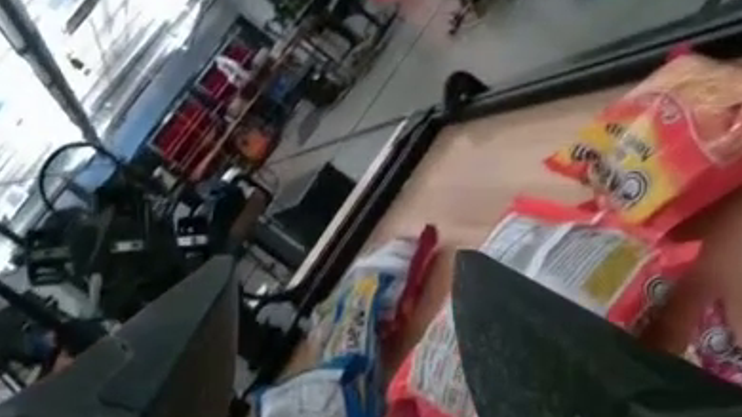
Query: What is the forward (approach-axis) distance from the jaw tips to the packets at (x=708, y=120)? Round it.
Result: Around 22 centimeters to go.
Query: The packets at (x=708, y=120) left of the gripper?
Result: nope
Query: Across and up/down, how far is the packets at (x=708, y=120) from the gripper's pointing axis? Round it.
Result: Move the gripper 22 centimeters to the right and 3 centimeters down.
